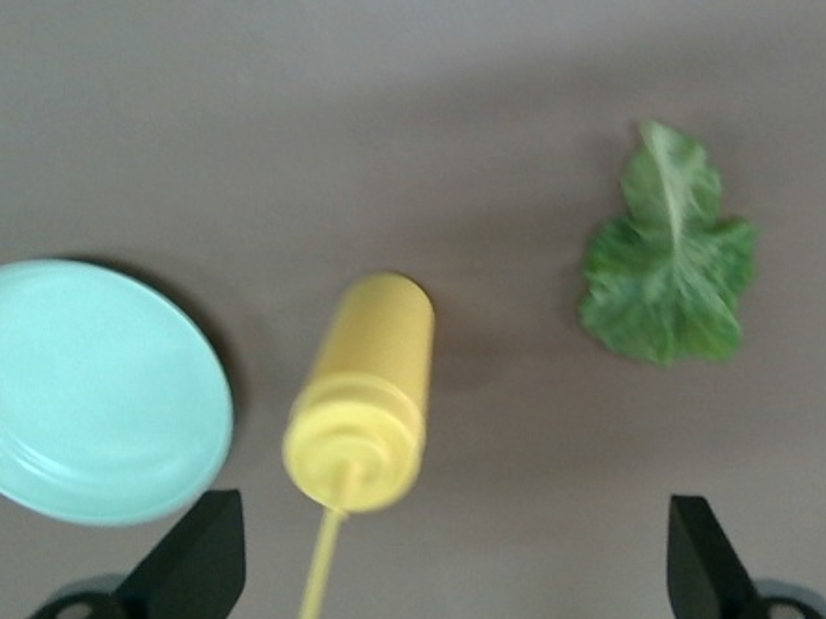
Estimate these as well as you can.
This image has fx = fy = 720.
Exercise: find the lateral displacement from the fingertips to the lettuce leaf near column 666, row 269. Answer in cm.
11.4 right
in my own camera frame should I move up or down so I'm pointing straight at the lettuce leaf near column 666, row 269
up
